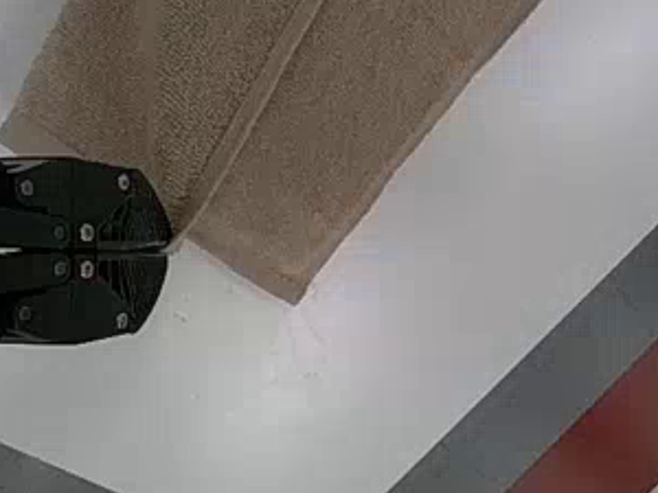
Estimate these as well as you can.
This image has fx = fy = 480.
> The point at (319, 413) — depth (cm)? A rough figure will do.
about 38 centimeters
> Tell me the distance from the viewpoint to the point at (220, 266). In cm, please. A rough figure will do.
about 31 centimeters
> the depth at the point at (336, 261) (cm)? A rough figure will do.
about 33 centimeters
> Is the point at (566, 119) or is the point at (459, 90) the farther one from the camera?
the point at (566, 119)
